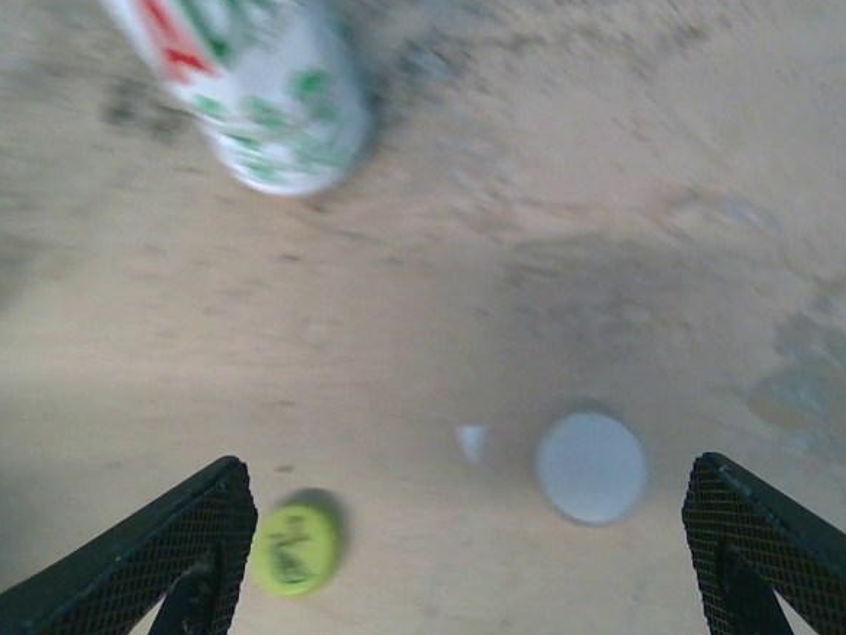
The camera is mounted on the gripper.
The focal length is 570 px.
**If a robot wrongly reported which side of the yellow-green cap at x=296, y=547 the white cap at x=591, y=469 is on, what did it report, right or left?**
Left

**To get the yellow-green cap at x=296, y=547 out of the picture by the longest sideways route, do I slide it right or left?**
Right

